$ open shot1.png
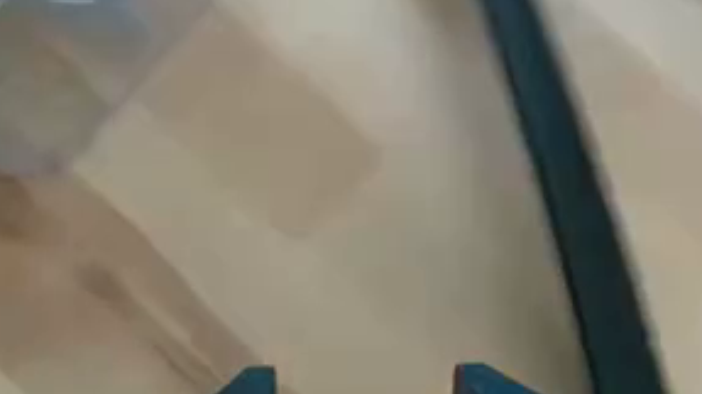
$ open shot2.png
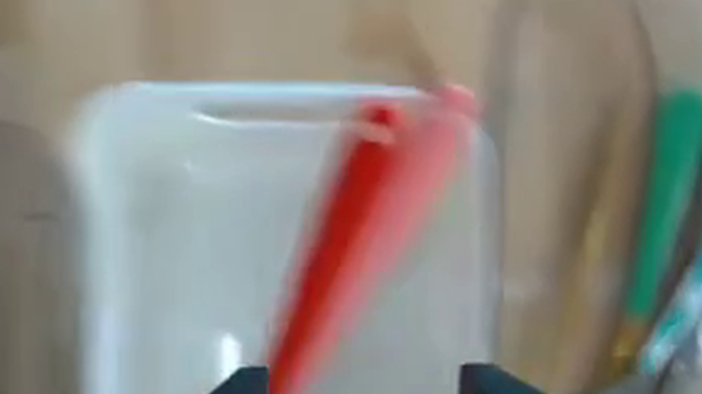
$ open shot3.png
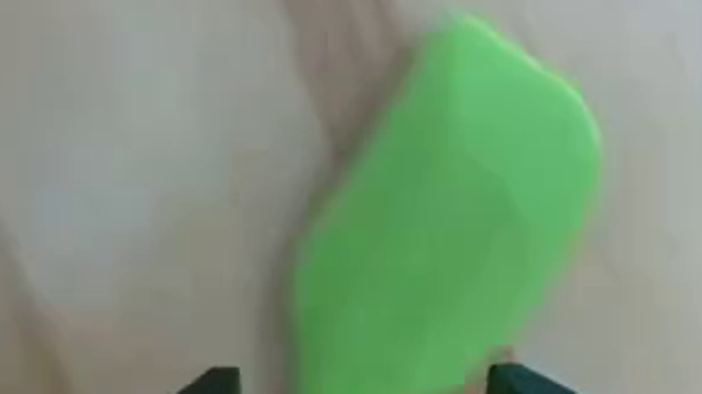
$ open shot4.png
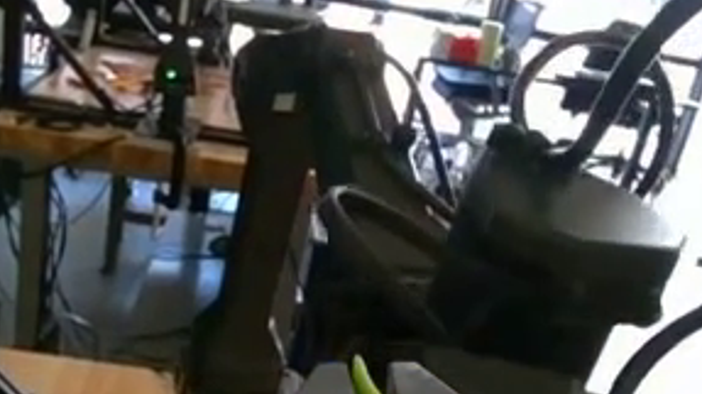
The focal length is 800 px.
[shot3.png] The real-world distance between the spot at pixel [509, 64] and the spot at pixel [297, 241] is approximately 5 centimetres.
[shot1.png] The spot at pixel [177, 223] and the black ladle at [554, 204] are 12 centimetres apart.
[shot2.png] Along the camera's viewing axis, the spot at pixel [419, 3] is 36 centimetres out.
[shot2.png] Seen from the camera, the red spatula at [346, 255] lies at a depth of 27 centimetres.
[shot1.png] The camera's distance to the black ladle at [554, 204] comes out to 26 centimetres.
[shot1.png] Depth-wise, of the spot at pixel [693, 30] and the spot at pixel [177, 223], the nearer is the spot at pixel [177, 223].
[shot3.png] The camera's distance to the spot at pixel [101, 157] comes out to 13 centimetres.
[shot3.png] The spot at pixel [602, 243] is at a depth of 14 centimetres.
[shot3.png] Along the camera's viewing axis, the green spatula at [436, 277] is 14 centimetres out.
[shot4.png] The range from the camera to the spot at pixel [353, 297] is 31 centimetres.
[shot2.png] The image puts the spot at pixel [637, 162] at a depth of 35 centimetres.
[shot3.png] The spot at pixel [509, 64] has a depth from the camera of 14 centimetres.
